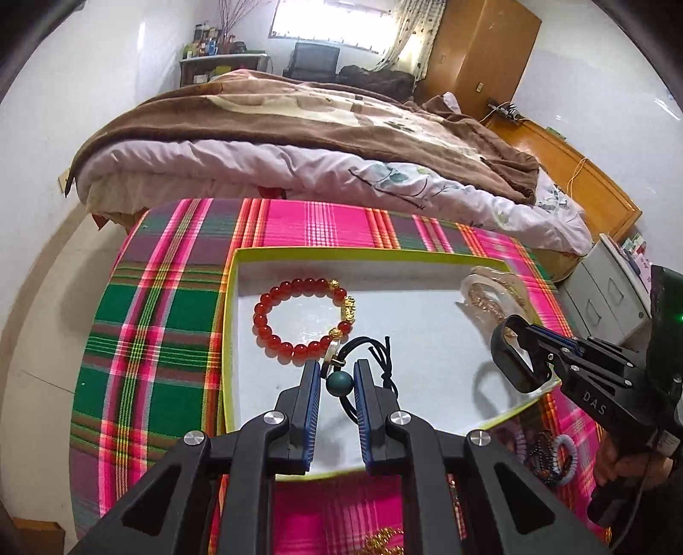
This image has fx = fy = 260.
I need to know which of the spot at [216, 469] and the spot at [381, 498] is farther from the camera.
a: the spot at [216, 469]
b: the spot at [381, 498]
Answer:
b: the spot at [381, 498]
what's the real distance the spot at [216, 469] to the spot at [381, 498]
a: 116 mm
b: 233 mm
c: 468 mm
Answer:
a: 116 mm
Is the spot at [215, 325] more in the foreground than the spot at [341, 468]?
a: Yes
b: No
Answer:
b: No
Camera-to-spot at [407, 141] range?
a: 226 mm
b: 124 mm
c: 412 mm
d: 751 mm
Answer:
d: 751 mm
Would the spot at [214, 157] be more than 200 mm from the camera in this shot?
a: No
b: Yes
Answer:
b: Yes
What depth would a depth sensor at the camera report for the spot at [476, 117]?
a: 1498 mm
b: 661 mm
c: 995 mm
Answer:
a: 1498 mm
